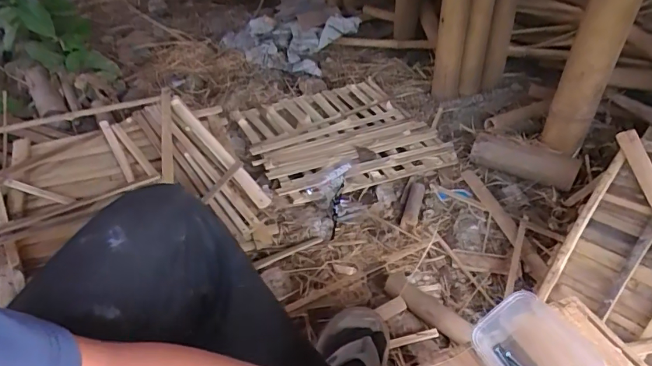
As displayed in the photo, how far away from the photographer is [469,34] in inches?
57.15

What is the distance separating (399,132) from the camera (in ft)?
4.373

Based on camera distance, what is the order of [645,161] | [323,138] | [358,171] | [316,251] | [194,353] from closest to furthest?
1. [194,353]
2. [645,161]
3. [316,251]
4. [358,171]
5. [323,138]

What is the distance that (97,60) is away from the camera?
1.327m

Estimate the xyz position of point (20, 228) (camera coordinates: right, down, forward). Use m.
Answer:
(-0.567, 0.085, 0.829)

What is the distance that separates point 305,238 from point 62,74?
0.827 meters

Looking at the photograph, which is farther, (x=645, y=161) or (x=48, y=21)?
(x=48, y=21)

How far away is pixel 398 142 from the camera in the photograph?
1.284 metres

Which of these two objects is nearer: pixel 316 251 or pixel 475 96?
pixel 316 251

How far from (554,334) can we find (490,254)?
546mm

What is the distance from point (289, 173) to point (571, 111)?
727 millimetres

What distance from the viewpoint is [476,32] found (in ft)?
4.799

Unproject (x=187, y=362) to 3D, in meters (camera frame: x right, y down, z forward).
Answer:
(-0.084, 0.109, 0.272)

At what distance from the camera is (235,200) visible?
96.0 centimetres

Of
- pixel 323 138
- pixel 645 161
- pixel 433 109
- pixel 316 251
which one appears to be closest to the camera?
pixel 645 161

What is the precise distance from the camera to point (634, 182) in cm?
81.2

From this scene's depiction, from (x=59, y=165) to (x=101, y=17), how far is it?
0.804m

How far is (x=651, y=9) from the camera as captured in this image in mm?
1274

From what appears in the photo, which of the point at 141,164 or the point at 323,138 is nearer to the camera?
the point at 141,164

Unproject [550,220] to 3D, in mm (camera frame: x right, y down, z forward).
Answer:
(541, 91, 1076)

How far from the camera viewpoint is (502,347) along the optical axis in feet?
1.539

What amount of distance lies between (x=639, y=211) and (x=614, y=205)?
0.041 metres

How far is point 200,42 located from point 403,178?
886mm
